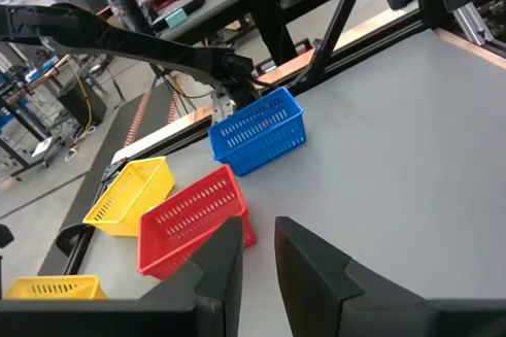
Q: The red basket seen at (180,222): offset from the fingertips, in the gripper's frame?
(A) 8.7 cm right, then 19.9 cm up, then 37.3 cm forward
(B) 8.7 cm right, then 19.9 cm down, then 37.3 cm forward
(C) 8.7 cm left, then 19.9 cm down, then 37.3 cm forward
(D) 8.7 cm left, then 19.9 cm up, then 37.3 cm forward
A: C
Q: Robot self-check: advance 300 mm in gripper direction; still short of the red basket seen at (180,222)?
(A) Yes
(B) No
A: A
